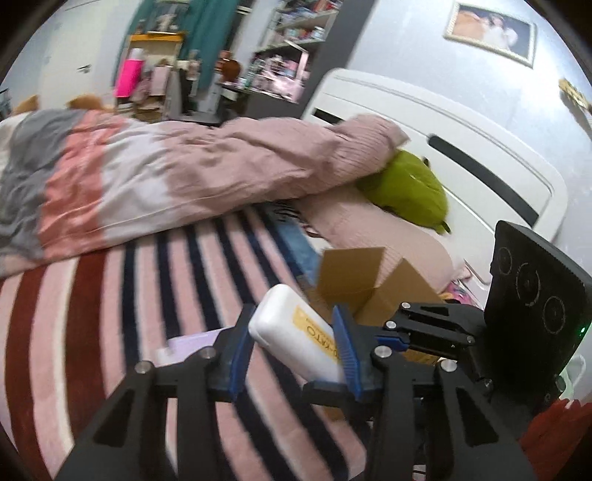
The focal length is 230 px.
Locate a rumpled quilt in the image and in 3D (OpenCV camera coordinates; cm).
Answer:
(167,174), at (-26.1, -15.5, 39.1)

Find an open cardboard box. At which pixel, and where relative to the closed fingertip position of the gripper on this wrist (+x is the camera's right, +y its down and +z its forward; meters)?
[365,285], offset (0.108, 0.019, 0.207)

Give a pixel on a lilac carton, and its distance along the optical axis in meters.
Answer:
[189, 346], 0.257 meters

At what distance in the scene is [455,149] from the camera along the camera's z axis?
629 mm

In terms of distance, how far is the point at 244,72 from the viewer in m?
1.68

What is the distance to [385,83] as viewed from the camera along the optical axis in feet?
2.73

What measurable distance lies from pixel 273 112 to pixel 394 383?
149.2cm

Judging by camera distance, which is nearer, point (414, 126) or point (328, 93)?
point (414, 126)

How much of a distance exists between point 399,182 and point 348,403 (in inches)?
27.38

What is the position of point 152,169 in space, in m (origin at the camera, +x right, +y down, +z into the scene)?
(-0.290, -0.165, 0.376)

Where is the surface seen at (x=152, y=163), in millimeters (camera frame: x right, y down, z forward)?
(-295, -180, 376)

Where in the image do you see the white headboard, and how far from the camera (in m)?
(463, 148), 0.605 m

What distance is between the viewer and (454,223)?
660 millimetres

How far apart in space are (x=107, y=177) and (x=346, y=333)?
0.49 meters

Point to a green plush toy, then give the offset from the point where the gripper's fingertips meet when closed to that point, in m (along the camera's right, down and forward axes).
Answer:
(407, 192), offset (0.350, -0.214, 0.499)

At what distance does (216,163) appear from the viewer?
0.45 meters

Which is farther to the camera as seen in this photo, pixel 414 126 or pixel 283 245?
pixel 414 126

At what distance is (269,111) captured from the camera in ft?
4.00

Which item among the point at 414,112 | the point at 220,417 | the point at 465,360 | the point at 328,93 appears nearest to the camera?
the point at 465,360

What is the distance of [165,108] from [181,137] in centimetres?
205.1

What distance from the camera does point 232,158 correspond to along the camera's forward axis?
1.524ft

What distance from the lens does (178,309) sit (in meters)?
0.32
